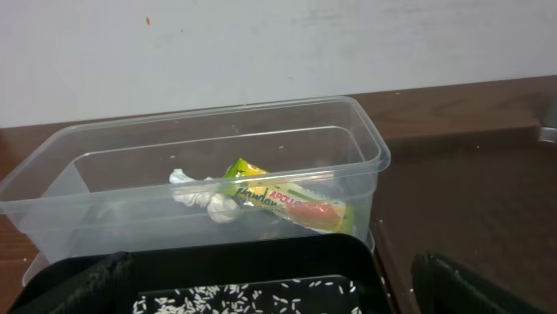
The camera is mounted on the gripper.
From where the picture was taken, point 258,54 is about 57 centimeters away.
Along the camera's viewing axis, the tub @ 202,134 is 36 centimeters out.
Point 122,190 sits 24 centimeters from the camera.
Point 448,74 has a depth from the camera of 59 centimeters.
